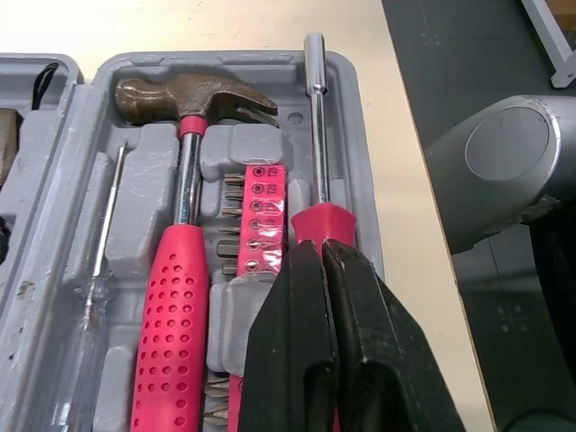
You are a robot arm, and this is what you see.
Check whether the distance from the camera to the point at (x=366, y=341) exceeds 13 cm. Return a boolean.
false
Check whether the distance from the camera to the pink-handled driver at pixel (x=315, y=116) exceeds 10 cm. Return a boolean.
true
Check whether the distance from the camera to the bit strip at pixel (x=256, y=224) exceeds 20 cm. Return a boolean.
false
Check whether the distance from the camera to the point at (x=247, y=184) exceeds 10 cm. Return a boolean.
true
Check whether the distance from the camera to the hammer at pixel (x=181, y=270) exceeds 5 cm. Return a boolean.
true
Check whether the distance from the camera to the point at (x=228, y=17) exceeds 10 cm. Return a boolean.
true
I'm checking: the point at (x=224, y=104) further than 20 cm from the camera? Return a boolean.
false
